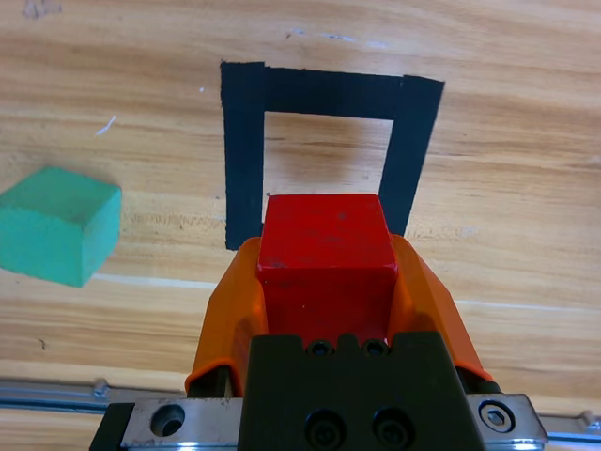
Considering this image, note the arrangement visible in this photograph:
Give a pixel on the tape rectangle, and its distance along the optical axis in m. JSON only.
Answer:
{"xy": [242, 160], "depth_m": 0.191}

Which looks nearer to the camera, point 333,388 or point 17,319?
point 333,388

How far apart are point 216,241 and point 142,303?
7.5cm

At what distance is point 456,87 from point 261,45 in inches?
3.59

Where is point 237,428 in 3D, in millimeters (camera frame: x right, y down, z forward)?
(-12, 39, 72)

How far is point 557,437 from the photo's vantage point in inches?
11.66

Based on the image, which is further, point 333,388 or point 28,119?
point 28,119

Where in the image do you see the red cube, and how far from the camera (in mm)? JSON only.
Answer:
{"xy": [326, 249], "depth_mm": 113}

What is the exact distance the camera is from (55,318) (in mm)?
254

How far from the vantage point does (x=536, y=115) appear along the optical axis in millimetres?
175

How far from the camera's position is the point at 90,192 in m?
0.188

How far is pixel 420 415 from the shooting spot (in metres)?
0.063

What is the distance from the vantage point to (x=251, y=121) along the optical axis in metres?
0.180

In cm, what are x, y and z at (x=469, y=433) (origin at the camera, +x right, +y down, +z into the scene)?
(2.8, 3.4, 6.0)

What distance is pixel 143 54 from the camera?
0.543ft

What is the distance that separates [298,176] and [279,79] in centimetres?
4.9

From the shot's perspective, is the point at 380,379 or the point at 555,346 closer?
the point at 380,379

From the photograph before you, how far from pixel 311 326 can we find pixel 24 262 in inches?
5.89

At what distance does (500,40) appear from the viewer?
159 mm
